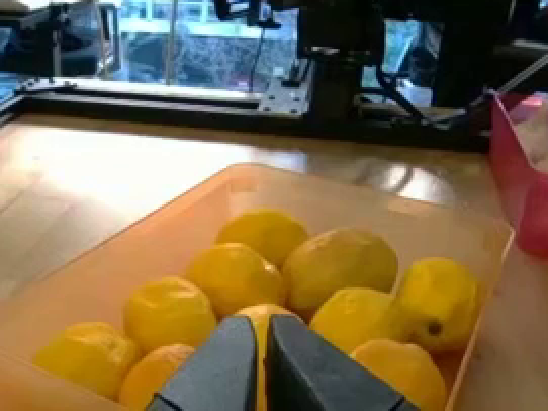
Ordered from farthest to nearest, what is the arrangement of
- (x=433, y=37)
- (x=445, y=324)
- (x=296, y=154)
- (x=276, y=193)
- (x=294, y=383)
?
(x=433, y=37) → (x=296, y=154) → (x=276, y=193) → (x=445, y=324) → (x=294, y=383)

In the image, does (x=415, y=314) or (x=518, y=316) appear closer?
(x=415, y=314)

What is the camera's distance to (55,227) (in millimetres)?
489

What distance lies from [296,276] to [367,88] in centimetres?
43.4

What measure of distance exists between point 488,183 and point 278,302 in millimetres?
349

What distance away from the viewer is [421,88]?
1.096 meters

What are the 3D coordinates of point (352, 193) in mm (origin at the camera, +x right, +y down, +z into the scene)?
(53, -8, 464)

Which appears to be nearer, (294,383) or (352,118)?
(294,383)

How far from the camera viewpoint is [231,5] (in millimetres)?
580

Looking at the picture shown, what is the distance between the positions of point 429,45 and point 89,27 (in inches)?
72.53

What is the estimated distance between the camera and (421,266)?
1.252ft

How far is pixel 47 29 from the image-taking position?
2240mm

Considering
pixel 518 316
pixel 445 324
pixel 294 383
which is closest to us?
pixel 294 383

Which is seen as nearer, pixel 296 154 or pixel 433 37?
pixel 296 154

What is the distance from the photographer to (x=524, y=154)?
53.3 cm

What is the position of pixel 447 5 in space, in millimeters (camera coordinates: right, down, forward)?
(251, -292, 1004)

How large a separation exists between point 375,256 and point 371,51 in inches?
14.73

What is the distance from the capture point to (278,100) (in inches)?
30.85

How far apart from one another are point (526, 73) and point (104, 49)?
2298mm

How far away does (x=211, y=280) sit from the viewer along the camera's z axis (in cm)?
36.2

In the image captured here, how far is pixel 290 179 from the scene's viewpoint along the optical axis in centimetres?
47.2

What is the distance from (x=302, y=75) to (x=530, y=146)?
11.56 inches

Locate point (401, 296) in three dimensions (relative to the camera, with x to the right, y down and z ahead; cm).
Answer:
(6.9, 5.1, 37.1)
